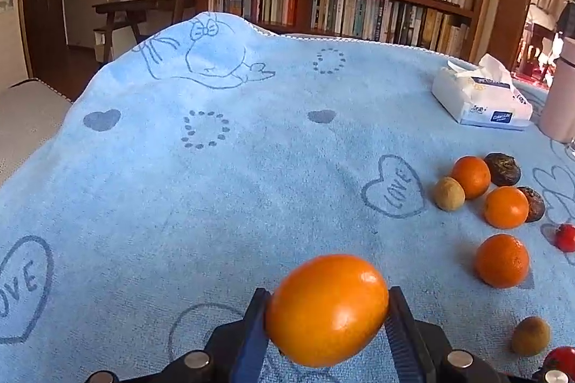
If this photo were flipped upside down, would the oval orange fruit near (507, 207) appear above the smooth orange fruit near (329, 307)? No.
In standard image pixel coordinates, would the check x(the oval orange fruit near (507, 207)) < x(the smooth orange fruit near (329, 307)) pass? No.
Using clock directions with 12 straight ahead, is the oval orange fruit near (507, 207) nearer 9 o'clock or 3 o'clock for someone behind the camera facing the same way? 3 o'clock.
